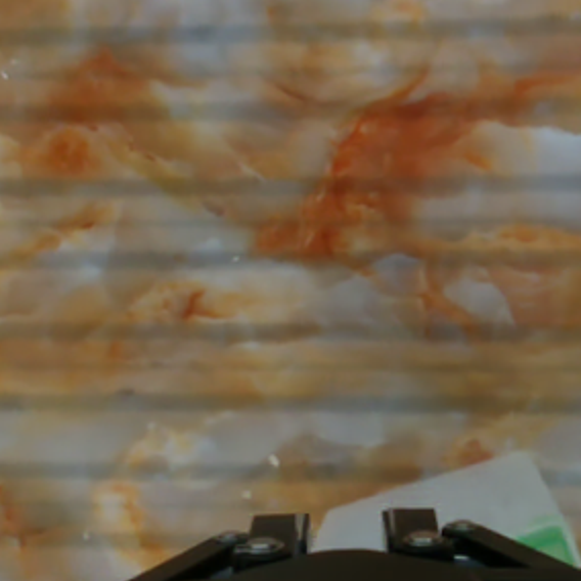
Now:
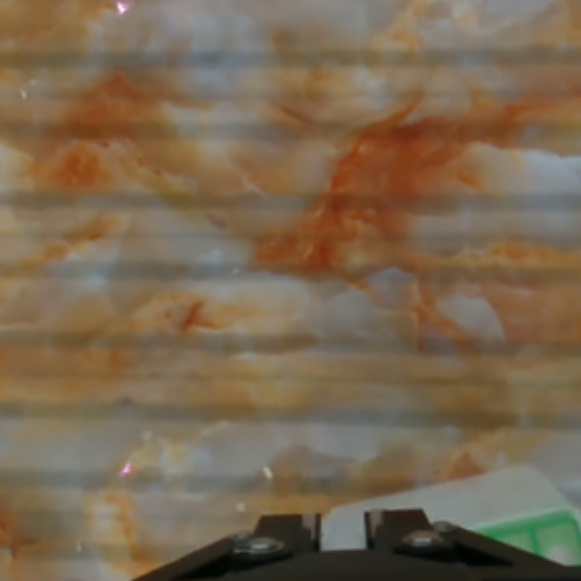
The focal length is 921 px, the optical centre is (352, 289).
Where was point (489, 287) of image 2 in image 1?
[498, 271]
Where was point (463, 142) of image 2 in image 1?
[471, 120]
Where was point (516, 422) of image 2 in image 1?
[524, 407]
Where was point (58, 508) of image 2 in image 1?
[65, 498]
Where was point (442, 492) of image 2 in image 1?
[448, 481]
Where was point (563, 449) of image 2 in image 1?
[573, 433]
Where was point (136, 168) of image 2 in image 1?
[126, 152]
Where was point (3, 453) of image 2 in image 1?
[6, 444]
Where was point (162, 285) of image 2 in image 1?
[160, 274]
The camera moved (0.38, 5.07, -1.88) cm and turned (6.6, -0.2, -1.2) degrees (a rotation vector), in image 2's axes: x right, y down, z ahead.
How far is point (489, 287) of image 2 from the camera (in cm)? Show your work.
Same point in image 1: (498, 271)
Lens distortion: small
Corrected for the turn = (498, 271) rotated by (-6.6, 0.2, 1.2) degrees = (501, 380)
Disparity in y = 380 − 287 = 93 px
Pixels from centre = 380 − 289 = 91 px
Depth = (focal length × move down − pixels from centre × move ahead) / disparity = (921 × 5.07 − 91 × (-1.88)) / 93 = (4669.47 − (-171.08)) / 93 = 4840.55 / 93 = 52.0 cm
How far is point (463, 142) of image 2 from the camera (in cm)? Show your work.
Same point in image 1: (471, 120)
Lens distortion: small
Corrected for the turn = (471, 120) rotated by (-6.6, 0.2, 1.2) degrees = (475, 230)
Disparity in y = 230 − 142 = 88 px
Pixels from centre = 230 − 289 = -59 px
Depth = (focal length × move down − pixels from centre × move ahead) / disparity = (921 × 5.07 − (-59) × (-1.88)) / 88 = (4669.47 − 110.92) / 88 = 4558.55 / 88 = 51.8 cm
